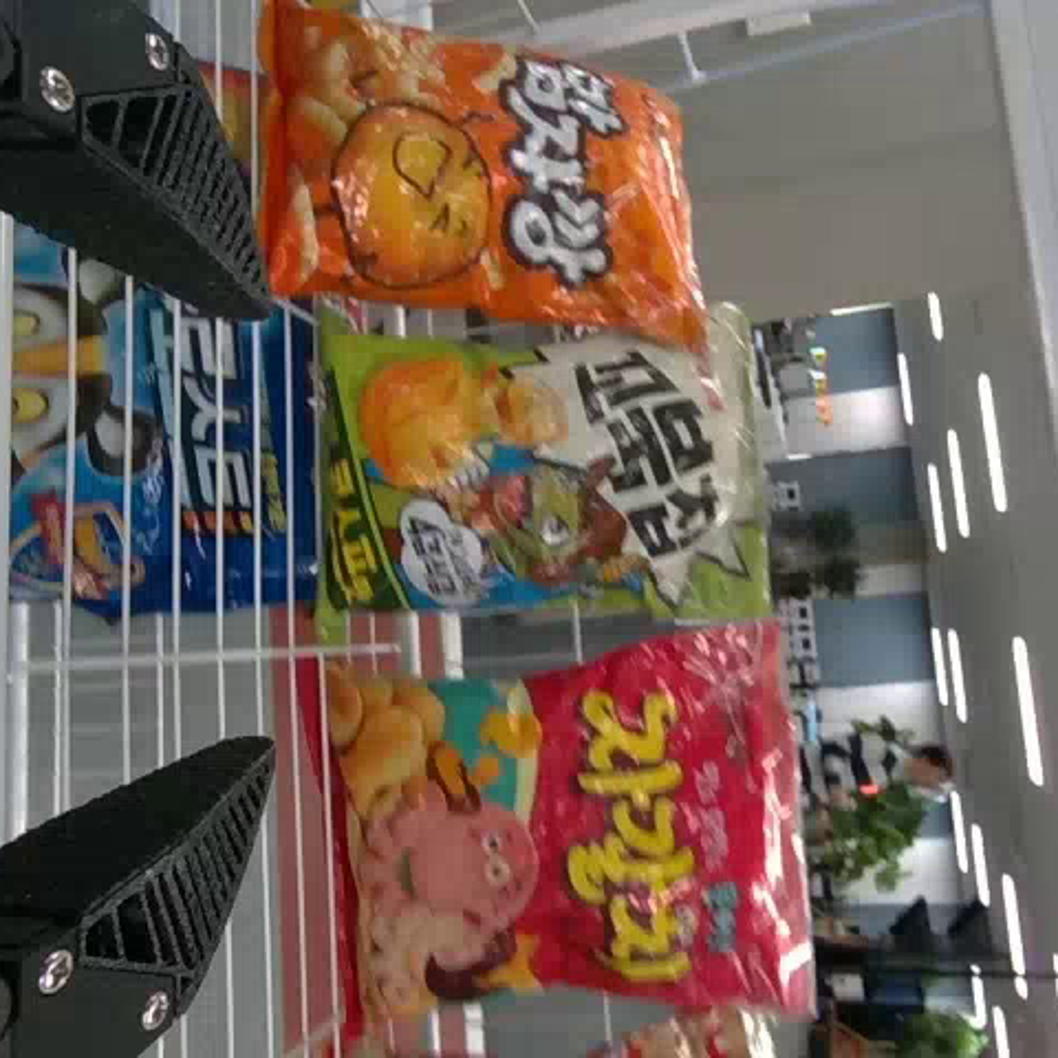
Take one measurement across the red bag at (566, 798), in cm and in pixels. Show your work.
Physical size: about 13.6 cm
Opposite edges: (558, 670), (578, 987)
Size in the image = sqrt((578 - 558)^2 + (987 - 670)^2) = 318 px
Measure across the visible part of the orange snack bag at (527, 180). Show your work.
Physical size: about 20.7 cm
Opposite edges: (267, 145), (689, 202)
Size in the image = sqrt((689 - 267)^2 + (202 - 145)^2) = 426 px
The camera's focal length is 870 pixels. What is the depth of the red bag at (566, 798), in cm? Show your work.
Distance = focal length * physical size / size in the image = 870 * 13.6 / 318 = 37.2 cm
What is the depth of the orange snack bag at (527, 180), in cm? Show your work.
Distance = focal length * physical size / size in the image = 870 * 20.7 / 426 = 42.3 cm
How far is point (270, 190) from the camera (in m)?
0.38
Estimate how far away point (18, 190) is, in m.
0.12
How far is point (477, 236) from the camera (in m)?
0.41
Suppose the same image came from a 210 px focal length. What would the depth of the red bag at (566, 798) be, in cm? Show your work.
Distance = focal length * physical size / size in the image = 210 * 13.6 / 318 = 9.0 cm
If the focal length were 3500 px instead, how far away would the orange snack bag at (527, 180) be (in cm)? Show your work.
Distance = focal length * physical size / size in the image = 3500 * 20.7 / 426 = 170.1 cm
